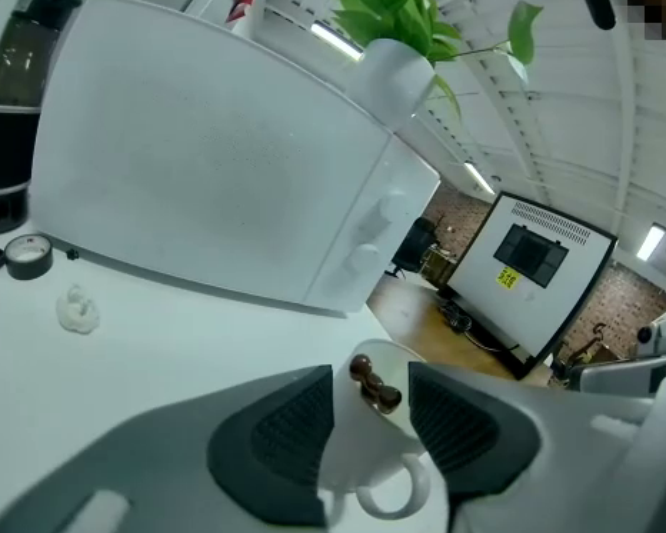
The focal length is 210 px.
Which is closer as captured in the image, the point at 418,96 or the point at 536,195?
the point at 418,96

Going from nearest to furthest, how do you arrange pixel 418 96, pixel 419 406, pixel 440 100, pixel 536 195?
pixel 419 406, pixel 418 96, pixel 440 100, pixel 536 195

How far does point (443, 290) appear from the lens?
73.6 cm

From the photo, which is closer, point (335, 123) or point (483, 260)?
point (335, 123)

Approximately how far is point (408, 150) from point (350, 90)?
0.094m

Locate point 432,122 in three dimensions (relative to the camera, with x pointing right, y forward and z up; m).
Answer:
(1.679, 3.122, 2.571)

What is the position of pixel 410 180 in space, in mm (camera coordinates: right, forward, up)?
(95, 246, 108)

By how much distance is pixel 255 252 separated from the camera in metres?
0.231

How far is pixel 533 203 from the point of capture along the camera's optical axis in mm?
500

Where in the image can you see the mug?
(373,459)

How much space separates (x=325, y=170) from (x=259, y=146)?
6.8cm

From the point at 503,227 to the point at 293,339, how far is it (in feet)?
2.382

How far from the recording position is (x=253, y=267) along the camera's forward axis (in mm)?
239

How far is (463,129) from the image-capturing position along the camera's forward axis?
283.4 centimetres

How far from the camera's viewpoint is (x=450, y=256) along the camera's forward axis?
4.184 metres

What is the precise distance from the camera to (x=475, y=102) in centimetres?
205.4

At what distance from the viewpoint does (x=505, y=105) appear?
5.732 ft
